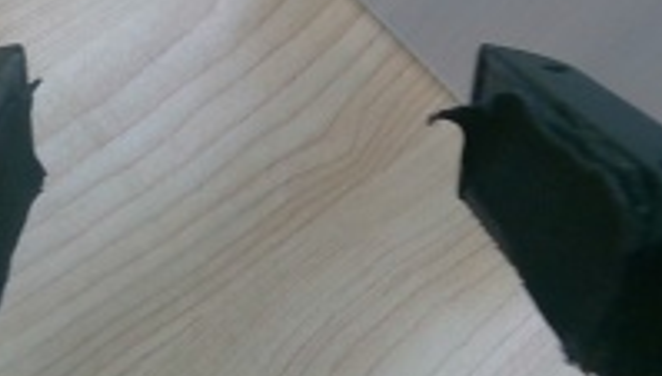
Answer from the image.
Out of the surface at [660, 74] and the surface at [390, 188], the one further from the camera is the surface at [390, 188].
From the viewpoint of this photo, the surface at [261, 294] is 20.1 cm away.
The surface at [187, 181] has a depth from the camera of 20.6 cm.
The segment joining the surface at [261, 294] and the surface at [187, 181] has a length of 3.8 cm.
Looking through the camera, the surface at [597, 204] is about 8.2 cm away.
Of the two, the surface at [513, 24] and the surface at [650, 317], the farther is the surface at [513, 24].
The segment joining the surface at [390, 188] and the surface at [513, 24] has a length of 5.7 cm.
